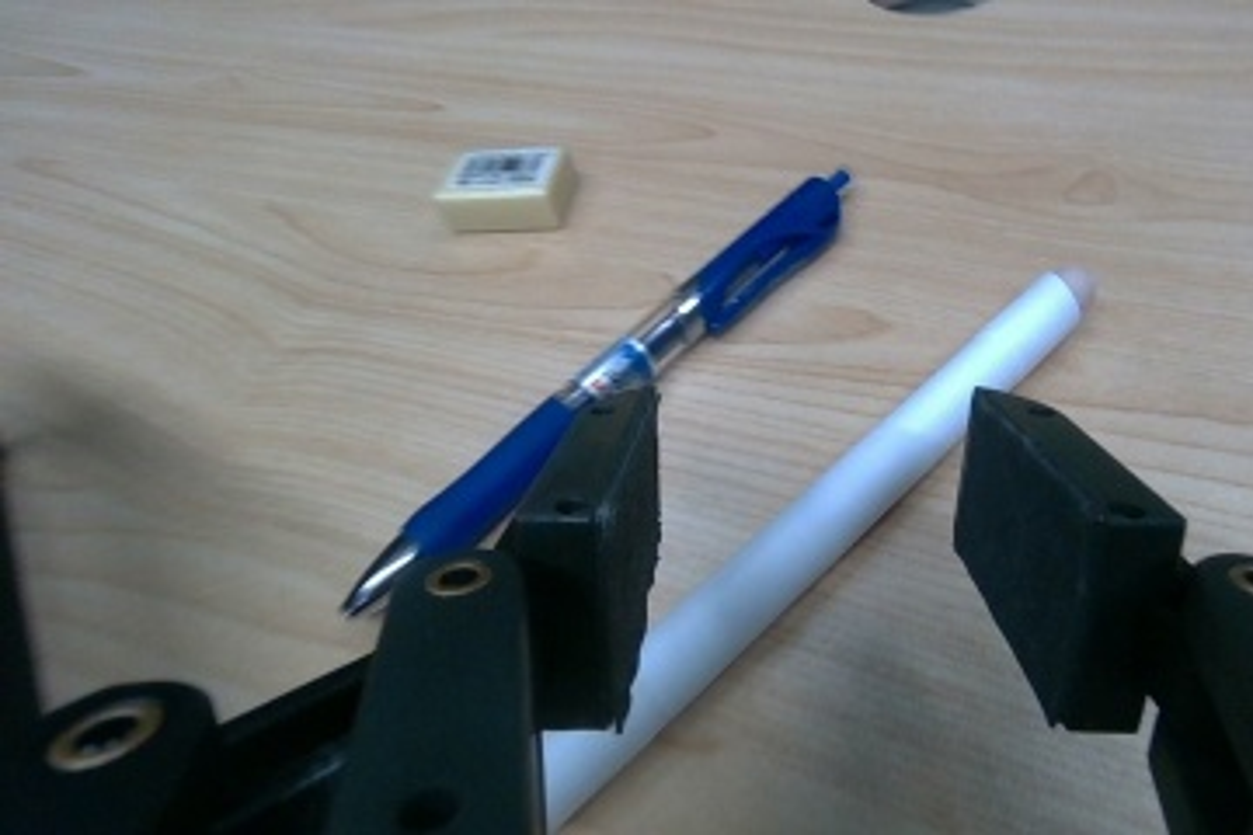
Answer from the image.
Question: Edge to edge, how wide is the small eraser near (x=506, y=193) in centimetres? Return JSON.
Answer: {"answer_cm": 2.1}

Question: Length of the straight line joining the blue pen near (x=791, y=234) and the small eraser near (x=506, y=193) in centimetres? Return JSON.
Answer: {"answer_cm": 7.7}

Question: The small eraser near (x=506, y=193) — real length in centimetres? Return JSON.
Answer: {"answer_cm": 3.5}

